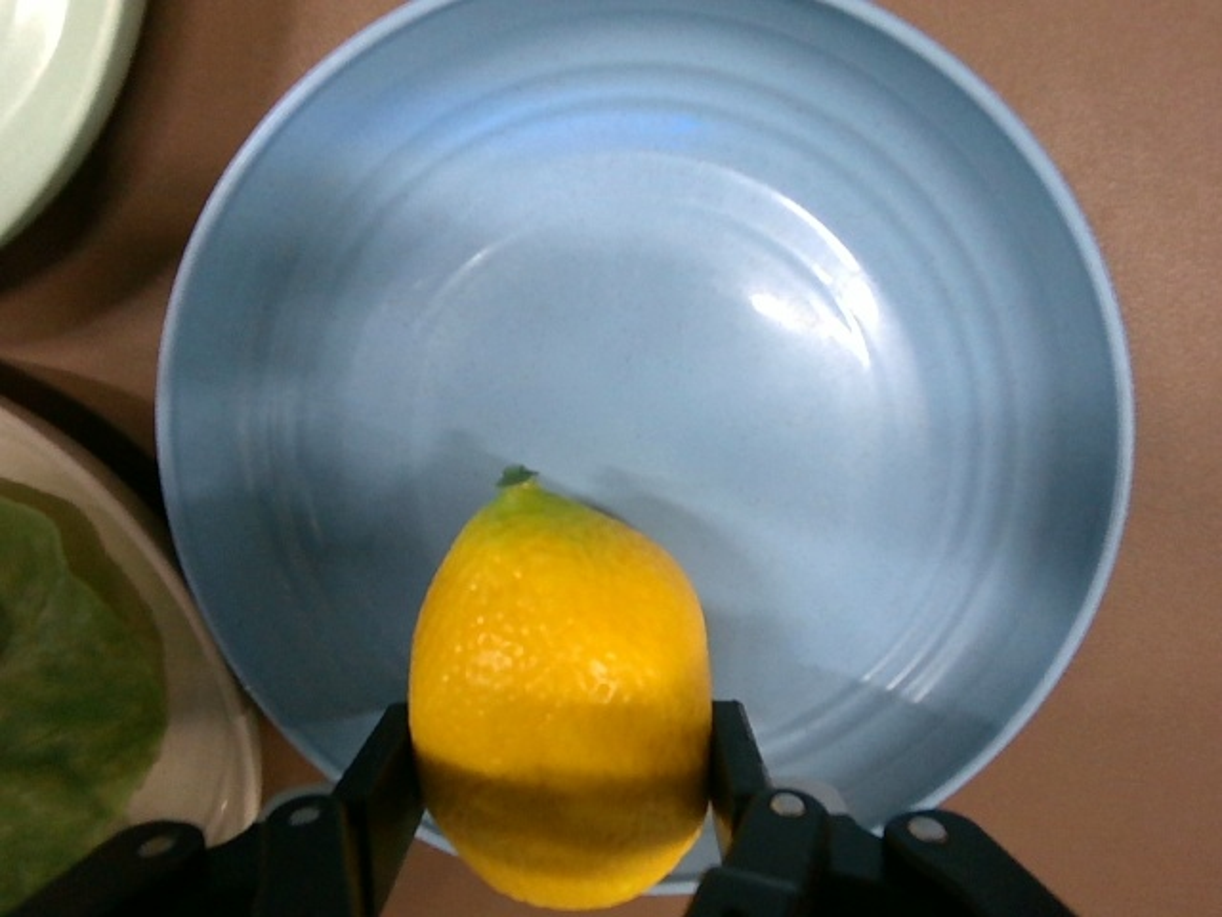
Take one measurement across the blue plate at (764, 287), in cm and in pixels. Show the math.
True size ≈ 19.2 cm
Edge pixels: (160, 349), (1132, 437)
Size in pixels = √((1132 − 160)² + (437 − 349)²) = 976 px
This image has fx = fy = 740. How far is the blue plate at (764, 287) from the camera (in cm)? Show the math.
Distance = focal length × true size / size in pixels = 740 × 19.2 / 976 = 14.6 cm
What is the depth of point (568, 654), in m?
0.13
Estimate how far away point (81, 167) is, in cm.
16.6
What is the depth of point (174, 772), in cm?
19.5
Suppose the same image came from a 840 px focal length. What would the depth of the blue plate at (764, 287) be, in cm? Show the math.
Distance = focal length × true size / size in pixels = 840 × 19.2 / 976 = 16.5 cm
